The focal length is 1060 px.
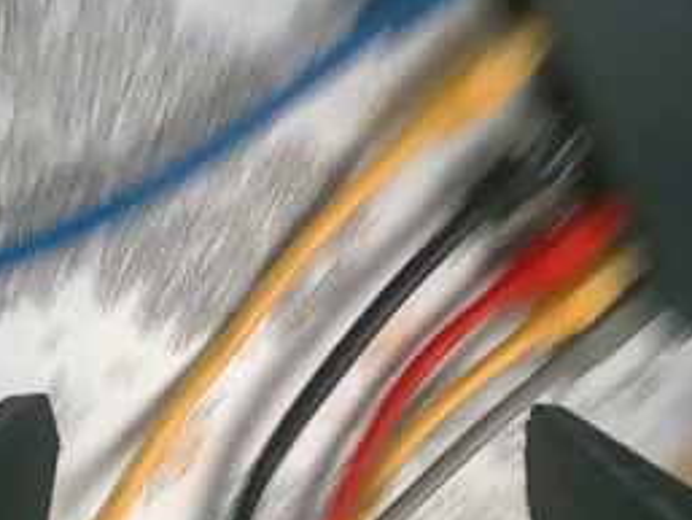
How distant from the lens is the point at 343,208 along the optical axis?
252 millimetres

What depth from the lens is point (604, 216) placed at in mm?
279

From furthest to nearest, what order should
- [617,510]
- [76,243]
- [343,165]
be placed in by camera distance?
[343,165]
[76,243]
[617,510]

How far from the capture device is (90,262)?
236 mm

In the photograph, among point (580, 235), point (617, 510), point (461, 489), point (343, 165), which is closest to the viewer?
point (617, 510)

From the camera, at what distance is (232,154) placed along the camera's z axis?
24.2 centimetres

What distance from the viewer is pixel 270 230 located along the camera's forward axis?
0.254 meters

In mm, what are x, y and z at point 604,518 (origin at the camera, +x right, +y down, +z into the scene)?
(28, 28, 115)

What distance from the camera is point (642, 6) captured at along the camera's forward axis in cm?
25.0

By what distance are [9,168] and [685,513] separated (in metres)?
0.163

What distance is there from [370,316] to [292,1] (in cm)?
7.9

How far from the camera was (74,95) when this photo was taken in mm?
221

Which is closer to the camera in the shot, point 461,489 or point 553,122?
point 553,122

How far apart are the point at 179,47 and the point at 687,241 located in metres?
0.144

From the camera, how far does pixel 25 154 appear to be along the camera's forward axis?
0.725ft

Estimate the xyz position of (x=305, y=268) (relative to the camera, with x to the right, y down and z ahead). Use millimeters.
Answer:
(-10, 2, 263)

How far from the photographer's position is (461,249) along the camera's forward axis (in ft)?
0.919

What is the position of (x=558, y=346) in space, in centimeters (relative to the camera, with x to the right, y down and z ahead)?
(5.9, 2.4, 29.8)

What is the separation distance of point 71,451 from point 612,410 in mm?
172

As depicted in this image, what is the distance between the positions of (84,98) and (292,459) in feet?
0.376

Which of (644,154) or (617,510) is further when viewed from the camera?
(644,154)

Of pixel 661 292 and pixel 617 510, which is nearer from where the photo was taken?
pixel 617 510

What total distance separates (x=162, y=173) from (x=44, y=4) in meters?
0.045
